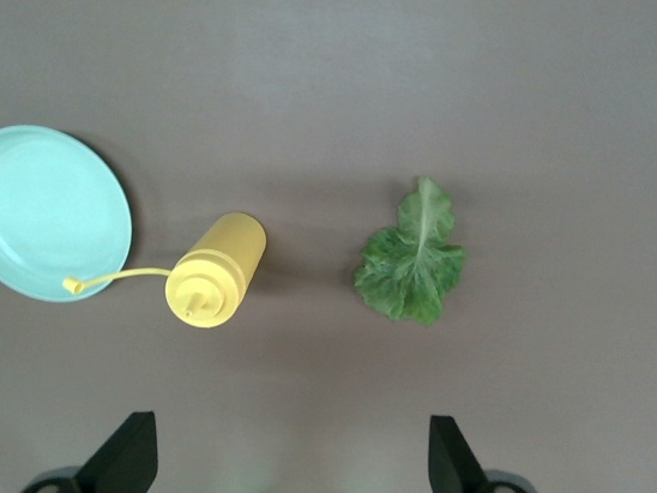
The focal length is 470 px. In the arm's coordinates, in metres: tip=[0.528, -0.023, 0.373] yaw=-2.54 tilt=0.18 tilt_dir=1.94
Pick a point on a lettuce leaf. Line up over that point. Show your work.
Lettuce leaf: at (409, 270)
Going straight down, the gripper lands at: (328, 214)
Error right in the image ≈ 0.091 m
Error up in the image ≈ -0.061 m
Image right, in the arm's axes = (cos(yaw), sin(yaw)) = (cos(-2.54), sin(-2.54)) = (-0.824, -0.566)
Image up, in the arm's axes = (-sin(yaw), cos(yaw)) = (0.566, -0.824)
Move = error right · image right + error up · image up = 0.091 · (-0.824, -0.566) + (-0.061) · (0.566, -0.824) = (-0.110, -0.001) m
Goal = tip + move = (0.528, -0.023) + (-0.110, -0.001) = (0.418, -0.024) m
Length of the move = √((-0.110)² + (-0.001)²) = 0.110 m
Lined up to begin with (within 0.02 m)? 0.110 ≥ 0.02, so no
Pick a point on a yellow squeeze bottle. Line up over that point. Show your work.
Yellow squeeze bottle: at (206, 286)
Going straight down, the gripper lands at: (328, 214)
Error right in the image ≈ -0.093 m
Error up in the image ≈ -0.024 m
Image right, in the arm's axes = (cos(yaw), sin(yaw)) = (cos(-2.54), sin(-2.54)) = (-0.824, -0.566)
Image up, in the arm's axes = (-sin(yaw), cos(yaw)) = (0.566, -0.824)
Move = error right · image right + error up · image up = -0.093 · (-0.824, -0.566) + (-0.024) · (0.566, -0.824) = (0.063, 0.072) m
Goal = tip + move = (0.528, -0.023) + (0.063, 0.072) = (0.591, 0.049) m
Length of the move = √(0.063² + 0.072²) = 0.096 m
Lined up to begin with (within 0.02 m)? 0.096 ≥ 0.02, so no
